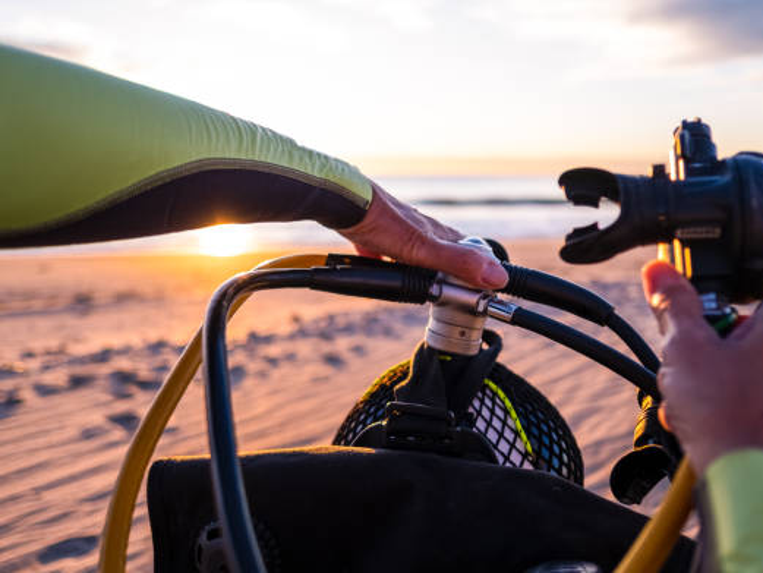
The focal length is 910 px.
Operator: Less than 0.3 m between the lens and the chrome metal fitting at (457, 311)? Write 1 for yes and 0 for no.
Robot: 0
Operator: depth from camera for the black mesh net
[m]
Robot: 0.694
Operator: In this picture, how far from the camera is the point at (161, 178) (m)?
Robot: 0.594
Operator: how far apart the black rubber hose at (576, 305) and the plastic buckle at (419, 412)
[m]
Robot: 0.140
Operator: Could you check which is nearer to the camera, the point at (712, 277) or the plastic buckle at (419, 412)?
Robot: point at (712, 277)
